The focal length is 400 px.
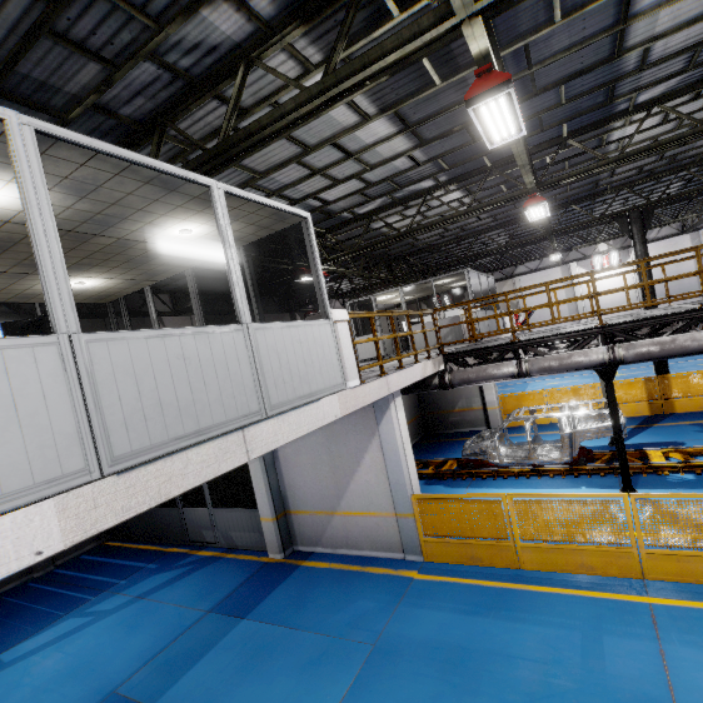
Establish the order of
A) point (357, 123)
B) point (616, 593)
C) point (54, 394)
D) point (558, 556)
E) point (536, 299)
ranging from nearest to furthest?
1. point (54, 394)
2. point (616, 593)
3. point (558, 556)
4. point (357, 123)
5. point (536, 299)

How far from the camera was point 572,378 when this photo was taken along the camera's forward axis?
26645 mm

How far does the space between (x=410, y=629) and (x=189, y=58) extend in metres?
9.33

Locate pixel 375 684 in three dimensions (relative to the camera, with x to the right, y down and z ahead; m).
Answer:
(0.36, 4.84, 5.63)

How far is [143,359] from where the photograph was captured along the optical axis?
3807 mm

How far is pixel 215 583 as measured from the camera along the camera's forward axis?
31.3 feet

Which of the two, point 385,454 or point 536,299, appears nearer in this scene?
point 385,454

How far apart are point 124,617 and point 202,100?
10.5 m

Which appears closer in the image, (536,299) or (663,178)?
(663,178)

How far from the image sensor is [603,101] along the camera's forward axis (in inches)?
359

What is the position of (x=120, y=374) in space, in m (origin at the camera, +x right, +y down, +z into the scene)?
(-2.04, 0.21, 3.60)

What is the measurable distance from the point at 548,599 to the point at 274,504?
640cm

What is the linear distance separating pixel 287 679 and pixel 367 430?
4586mm

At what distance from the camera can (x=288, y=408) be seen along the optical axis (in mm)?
5413

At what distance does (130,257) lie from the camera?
6923 mm

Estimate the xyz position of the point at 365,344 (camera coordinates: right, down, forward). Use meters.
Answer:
(0.70, -0.30, 18.70)

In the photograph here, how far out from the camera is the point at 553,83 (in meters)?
7.98

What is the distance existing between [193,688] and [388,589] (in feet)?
12.0

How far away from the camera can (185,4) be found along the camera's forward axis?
16.1ft

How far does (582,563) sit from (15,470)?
831cm

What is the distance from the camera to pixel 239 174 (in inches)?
361

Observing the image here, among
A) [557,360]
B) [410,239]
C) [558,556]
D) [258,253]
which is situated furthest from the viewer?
[410,239]

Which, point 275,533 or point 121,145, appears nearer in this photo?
point 121,145
